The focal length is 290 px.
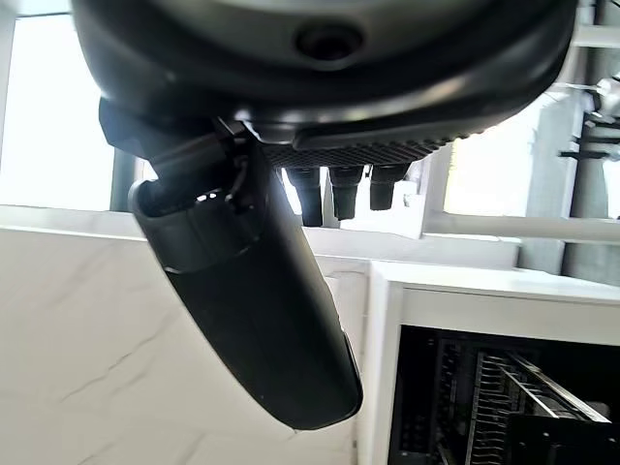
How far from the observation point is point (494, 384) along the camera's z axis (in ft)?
2.365

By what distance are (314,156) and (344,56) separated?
3.7cm

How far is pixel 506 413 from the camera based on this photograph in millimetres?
718

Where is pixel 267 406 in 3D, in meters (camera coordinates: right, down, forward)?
(-0.012, 0.046, 0.083)

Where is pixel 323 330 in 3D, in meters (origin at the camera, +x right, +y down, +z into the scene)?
(0.004, 0.023, 0.078)

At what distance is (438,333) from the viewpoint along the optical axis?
2.403ft

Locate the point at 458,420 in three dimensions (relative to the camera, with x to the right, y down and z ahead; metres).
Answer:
(0.373, 0.444, 0.736)

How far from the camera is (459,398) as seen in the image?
734mm

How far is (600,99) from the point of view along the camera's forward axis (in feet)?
3.167

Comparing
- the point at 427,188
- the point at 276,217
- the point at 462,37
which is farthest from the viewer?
the point at 427,188

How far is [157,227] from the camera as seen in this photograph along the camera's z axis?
0.060 meters

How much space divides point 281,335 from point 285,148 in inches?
1.92

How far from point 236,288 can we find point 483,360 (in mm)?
840

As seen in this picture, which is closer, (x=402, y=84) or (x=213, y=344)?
(x=402, y=84)

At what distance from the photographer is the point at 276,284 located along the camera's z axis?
6.7cm

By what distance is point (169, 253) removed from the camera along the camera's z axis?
63mm

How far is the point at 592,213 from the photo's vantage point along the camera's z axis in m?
1.002

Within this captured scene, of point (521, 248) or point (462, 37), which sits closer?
point (462, 37)

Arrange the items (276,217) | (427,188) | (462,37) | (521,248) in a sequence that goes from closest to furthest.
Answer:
(462,37)
(276,217)
(427,188)
(521,248)

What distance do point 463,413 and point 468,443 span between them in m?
0.078

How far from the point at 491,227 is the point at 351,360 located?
0.715m

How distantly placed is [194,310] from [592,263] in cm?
140.0
